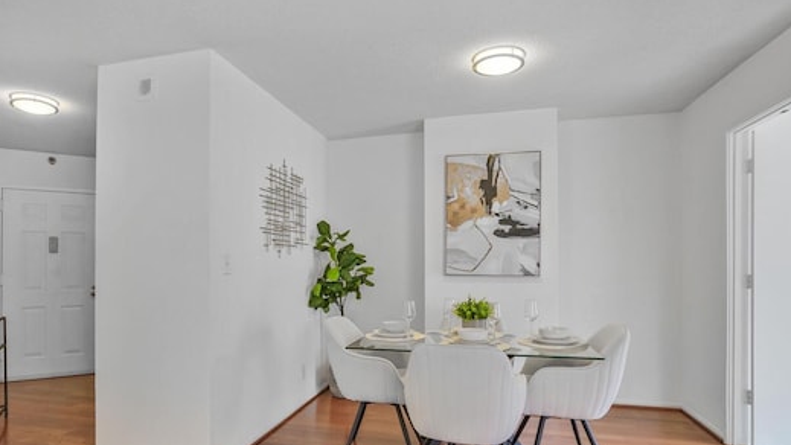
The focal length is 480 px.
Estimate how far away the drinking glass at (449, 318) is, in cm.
311.9
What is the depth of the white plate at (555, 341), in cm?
280.1
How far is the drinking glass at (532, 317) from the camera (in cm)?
296.9
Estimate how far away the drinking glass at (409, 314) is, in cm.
307.4
